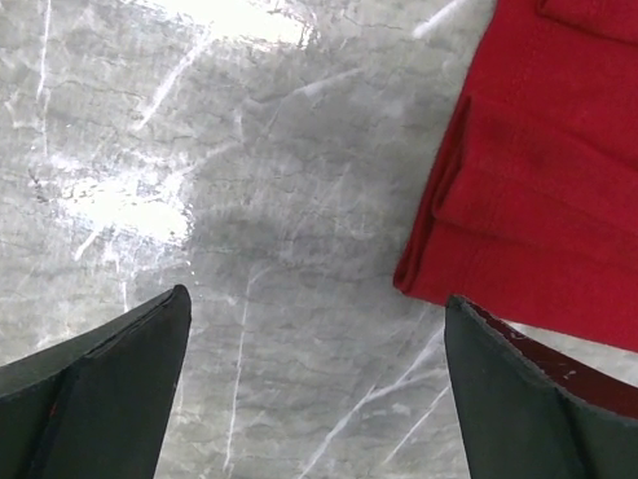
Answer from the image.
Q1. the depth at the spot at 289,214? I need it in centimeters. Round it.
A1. Approximately 19cm.

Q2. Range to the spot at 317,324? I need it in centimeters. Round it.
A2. Approximately 21cm.

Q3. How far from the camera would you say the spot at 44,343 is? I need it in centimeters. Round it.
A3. Approximately 20cm.

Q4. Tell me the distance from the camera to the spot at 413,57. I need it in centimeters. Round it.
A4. Approximately 18cm.

